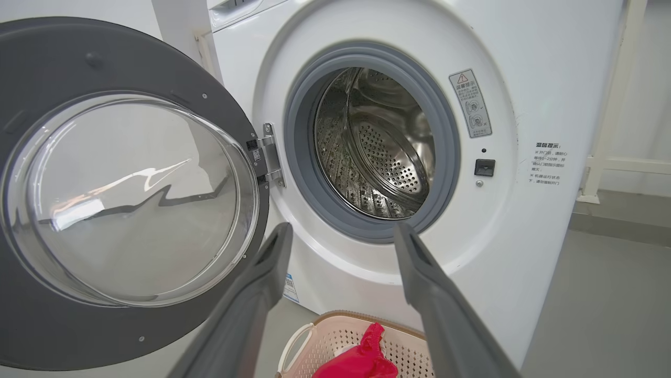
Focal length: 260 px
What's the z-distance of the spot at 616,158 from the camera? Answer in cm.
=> Its depth is about 91.6 centimeters.
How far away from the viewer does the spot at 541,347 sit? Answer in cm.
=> Estimated at 58.5 centimeters.
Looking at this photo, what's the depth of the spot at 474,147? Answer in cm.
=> Roughly 33.3 centimeters from the viewpoint.
